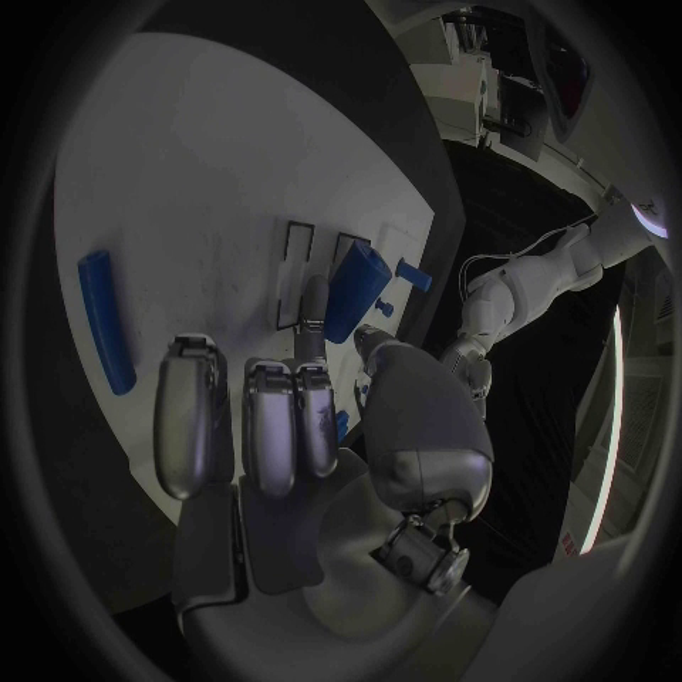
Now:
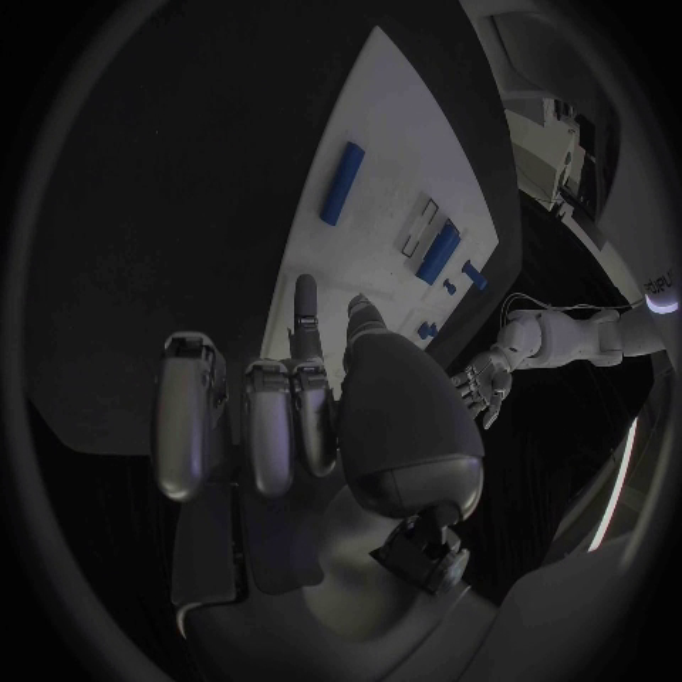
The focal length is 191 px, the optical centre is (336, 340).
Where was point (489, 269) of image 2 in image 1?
[429, 252]
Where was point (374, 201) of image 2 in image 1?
[189, 304]
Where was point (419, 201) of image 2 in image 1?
[278, 240]
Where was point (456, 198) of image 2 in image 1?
[351, 193]
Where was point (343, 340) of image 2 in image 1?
hidden
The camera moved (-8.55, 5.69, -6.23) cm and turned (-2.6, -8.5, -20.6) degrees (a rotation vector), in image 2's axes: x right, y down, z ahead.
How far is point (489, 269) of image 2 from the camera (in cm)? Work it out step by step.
Same point in image 1: (429, 252)
Lens distortion: too large to triangulate
Depth: about 34.7 cm
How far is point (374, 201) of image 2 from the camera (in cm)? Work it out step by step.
Same point in image 1: (189, 304)
Lens distortion: too large to triangulate
Depth: about 15.0 cm
